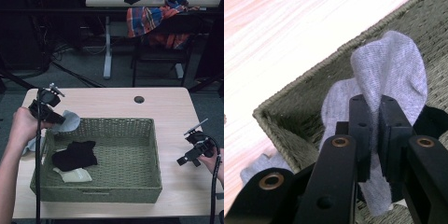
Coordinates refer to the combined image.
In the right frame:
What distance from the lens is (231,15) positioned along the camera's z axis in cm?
33.8

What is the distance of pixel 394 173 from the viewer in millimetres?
86

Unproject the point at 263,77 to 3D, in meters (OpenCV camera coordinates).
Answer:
(-0.108, -0.051, 0.318)

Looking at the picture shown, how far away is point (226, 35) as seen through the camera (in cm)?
33.5

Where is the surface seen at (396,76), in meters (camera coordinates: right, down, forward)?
(0.040, -0.024, 0.131)

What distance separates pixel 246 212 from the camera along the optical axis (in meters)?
0.052

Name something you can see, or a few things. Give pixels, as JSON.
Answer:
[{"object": "grey sock", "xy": [388, 74]}]

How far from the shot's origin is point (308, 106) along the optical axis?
0.255m

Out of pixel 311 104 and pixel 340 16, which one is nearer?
pixel 311 104

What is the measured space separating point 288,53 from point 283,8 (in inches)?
2.98

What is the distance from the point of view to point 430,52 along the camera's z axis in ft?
0.930

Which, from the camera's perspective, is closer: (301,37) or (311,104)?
(311,104)

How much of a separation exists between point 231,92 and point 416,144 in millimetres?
313

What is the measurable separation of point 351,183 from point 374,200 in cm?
6.9

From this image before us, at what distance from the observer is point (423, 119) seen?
25.9 centimetres

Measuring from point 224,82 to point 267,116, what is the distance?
17.4 centimetres

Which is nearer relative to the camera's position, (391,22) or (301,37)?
(391,22)

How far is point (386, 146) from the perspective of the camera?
84 mm
